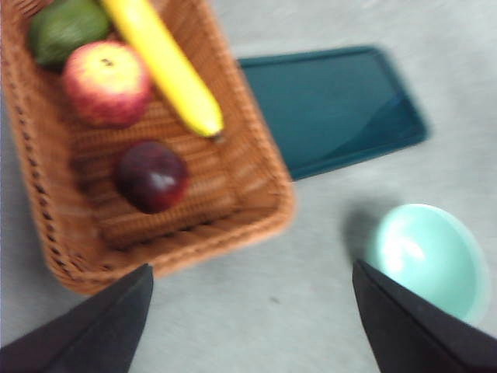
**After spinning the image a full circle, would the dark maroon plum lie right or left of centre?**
left

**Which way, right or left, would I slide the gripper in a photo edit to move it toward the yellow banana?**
left

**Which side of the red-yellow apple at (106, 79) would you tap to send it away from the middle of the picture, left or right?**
right

